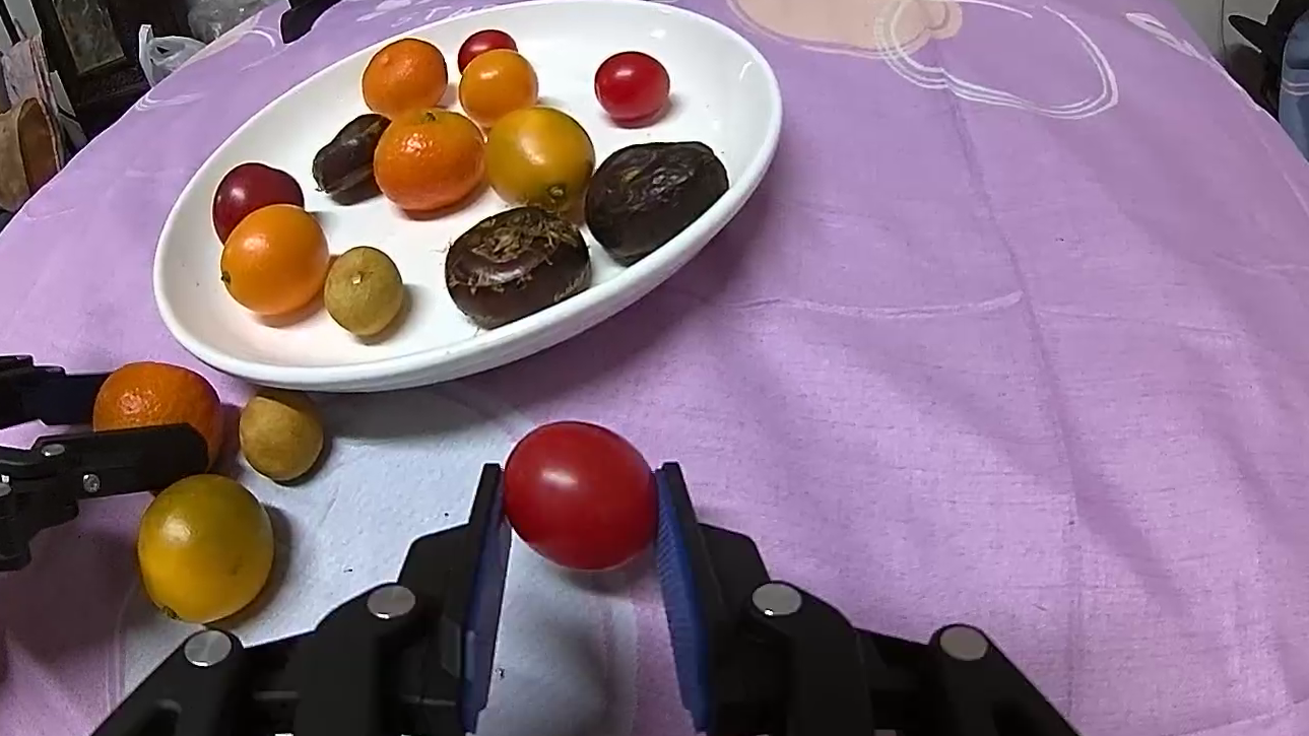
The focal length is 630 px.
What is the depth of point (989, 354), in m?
0.155
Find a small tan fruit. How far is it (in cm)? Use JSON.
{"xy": [280, 432], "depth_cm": 15.8}
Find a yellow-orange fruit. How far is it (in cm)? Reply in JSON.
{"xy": [203, 545], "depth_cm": 12.5}
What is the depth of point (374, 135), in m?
0.236
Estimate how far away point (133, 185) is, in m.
0.323
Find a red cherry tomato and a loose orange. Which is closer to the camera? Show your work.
Red cherry tomato: pixel (580, 493), depth ≈ 10.7 cm
Loose orange: pixel (153, 402), depth ≈ 15.1 cm
Depths: 10.7 < 15.1
Closer to the camera: red cherry tomato
